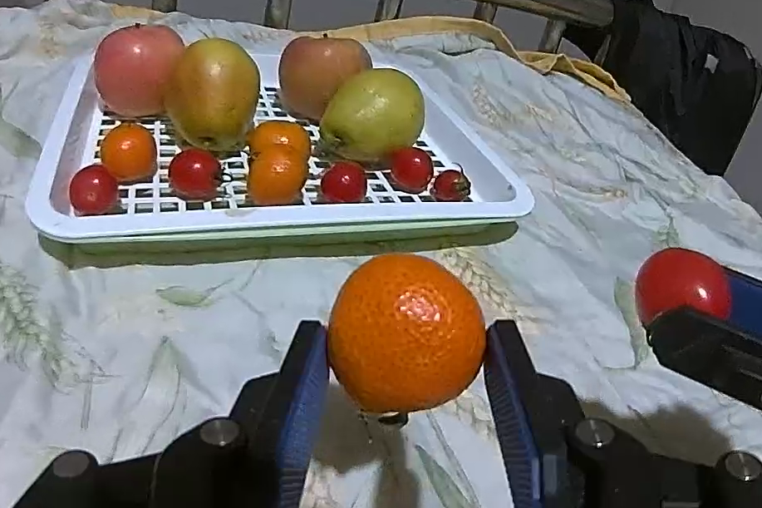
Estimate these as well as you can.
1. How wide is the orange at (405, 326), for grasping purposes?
1.4 inches
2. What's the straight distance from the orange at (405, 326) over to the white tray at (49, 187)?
9.0 inches
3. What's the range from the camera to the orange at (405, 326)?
4.3 inches
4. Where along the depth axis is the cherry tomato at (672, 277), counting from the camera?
5.4 inches
